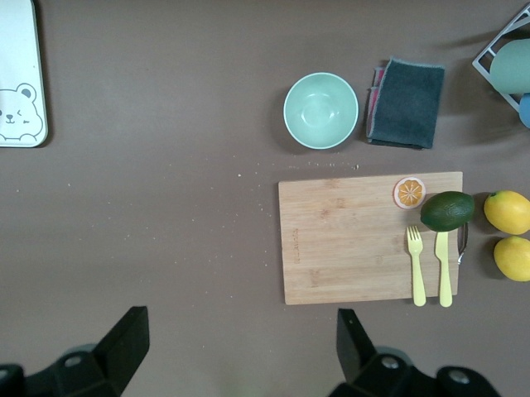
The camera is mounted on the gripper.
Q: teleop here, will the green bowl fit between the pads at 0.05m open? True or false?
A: false
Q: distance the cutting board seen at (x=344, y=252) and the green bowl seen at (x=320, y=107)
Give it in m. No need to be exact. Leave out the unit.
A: 0.27
